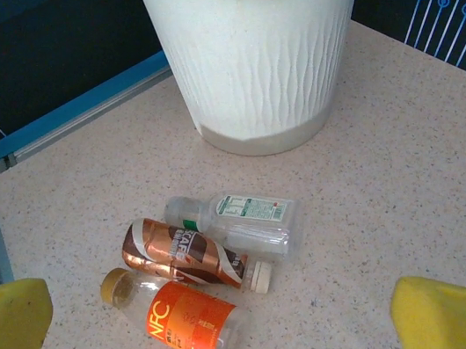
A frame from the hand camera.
Measured along the approach axis, the fingertips are short of the orange-labelled bottle near (182,316) by 6 inches.
Viewed through the wrist-mounted camera, the orange-labelled bottle near (182,316) is displaced vertically from the gripper's boresight by 8 inches down.
For alignment with the orange-labelled bottle near (182,316), the direction of travel is left.
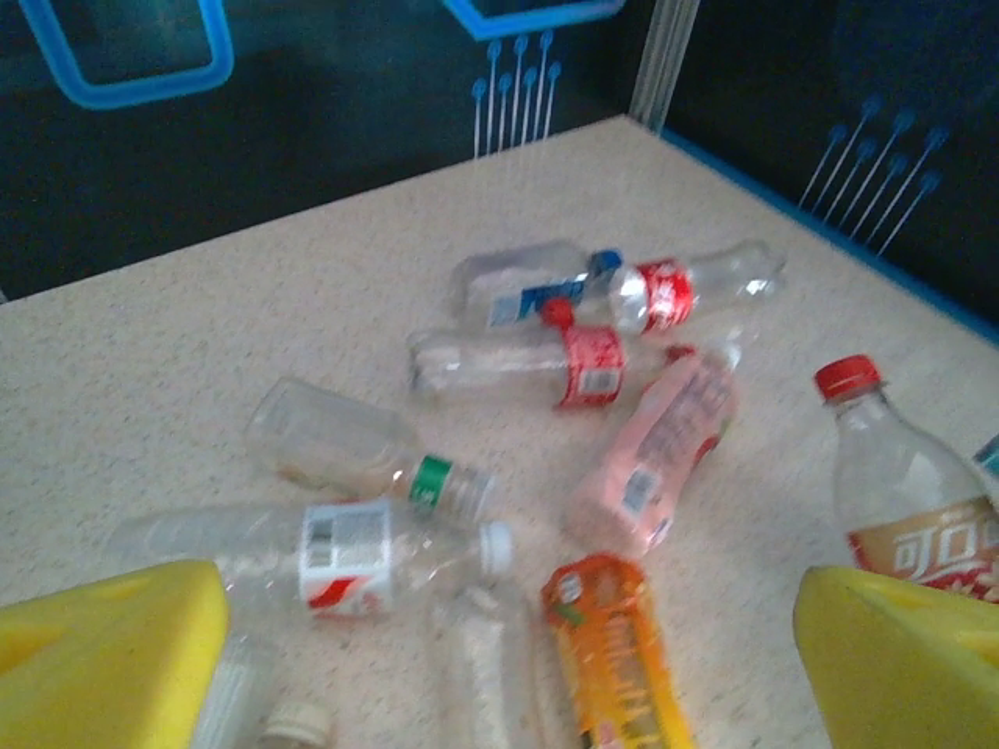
Measured along the approach axis, the fingertips are short of the red-capped bottle near (913,501) by 6 inches.
Viewed through the wrist-mounted camera, the orange-labelled bottle near (617,656) is displaced vertically from the gripper's boresight by 8 inches down.
For alignment with the orange-labelled bottle near (617,656), the direction of travel is right.
